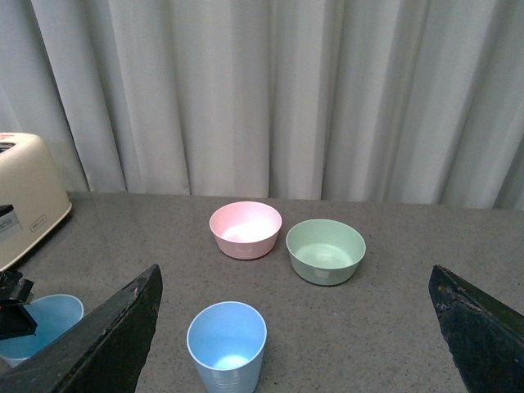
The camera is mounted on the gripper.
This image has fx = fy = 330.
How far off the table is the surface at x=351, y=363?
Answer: 0.0 cm
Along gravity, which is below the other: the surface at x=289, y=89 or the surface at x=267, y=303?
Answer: the surface at x=267, y=303
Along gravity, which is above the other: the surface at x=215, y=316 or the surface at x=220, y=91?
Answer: the surface at x=220, y=91
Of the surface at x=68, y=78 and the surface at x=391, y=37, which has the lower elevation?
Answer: the surface at x=68, y=78
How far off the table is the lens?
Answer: 35.1 cm
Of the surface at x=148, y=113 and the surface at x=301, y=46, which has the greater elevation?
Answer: the surface at x=301, y=46
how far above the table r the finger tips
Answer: 28.2 cm
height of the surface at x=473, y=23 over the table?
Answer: 33.9 cm
